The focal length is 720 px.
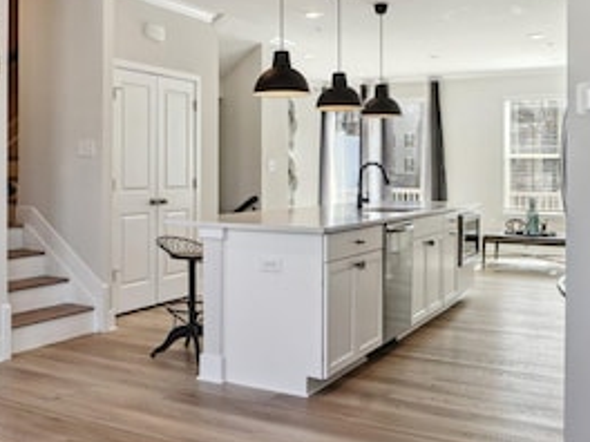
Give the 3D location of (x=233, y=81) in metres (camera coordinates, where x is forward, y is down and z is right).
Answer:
(8.66, -1.70, -0.77)

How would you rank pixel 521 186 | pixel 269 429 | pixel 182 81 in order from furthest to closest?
pixel 521 186
pixel 182 81
pixel 269 429

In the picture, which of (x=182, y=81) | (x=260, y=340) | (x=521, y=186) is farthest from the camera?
(x=521, y=186)

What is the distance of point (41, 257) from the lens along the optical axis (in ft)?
17.3

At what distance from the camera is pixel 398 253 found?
4.84 m

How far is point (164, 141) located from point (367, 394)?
317 centimetres

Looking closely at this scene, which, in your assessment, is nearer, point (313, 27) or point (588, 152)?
point (588, 152)

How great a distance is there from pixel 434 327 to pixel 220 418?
107 inches

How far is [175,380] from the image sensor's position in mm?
4030

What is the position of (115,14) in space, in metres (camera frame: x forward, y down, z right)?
(5.50, -1.64, -1.43)

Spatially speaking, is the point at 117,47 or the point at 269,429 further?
the point at 117,47

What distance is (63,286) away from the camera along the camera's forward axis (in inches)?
204

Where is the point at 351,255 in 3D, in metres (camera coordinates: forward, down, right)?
(4.06, 0.19, 0.30)

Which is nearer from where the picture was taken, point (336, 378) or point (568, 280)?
point (568, 280)

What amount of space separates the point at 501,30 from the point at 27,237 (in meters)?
5.42

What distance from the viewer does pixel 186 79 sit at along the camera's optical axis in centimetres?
647

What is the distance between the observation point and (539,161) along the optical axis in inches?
428

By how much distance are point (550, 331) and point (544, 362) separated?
98cm

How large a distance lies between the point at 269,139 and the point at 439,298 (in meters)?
3.42

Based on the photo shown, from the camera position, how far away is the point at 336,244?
12.6 ft

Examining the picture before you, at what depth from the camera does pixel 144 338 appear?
5018mm

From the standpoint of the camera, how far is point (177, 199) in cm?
638

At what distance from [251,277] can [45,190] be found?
7.57 feet
